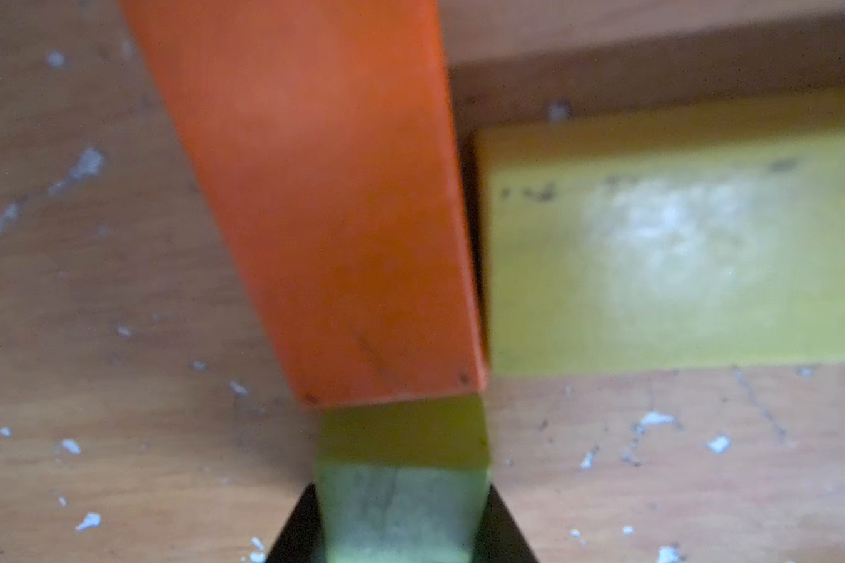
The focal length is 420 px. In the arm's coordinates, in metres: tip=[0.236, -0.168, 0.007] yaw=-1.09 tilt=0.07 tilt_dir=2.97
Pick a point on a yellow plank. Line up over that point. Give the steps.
Yellow plank: at (763, 229)
Spot straight below the gripper: (392, 503)
Offset right in the picture ≈ 0.043 m
Offset up in the picture ≈ 0.070 m
Picture right, in the arm's axes = (cos(yaw), sin(yaw)) = (cos(-1.09), sin(-1.09)) = (0.462, -0.887)
Picture up, in the arm's axes = (-sin(yaw), cos(yaw)) = (0.887, 0.462)
Move = offset right × picture right + offset up × picture up = 0.043 × (0.462, -0.887) + 0.070 × (0.887, 0.462) = (0.082, -0.006) m
Target = tip + move = (0.236, -0.168) + (0.082, -0.006) = (0.318, -0.174) m
Distance to move = √(0.082² + (-0.006)²) = 0.082 m
Already lined up (within 0.02 m)? 0.082 ≥ 0.02, so no
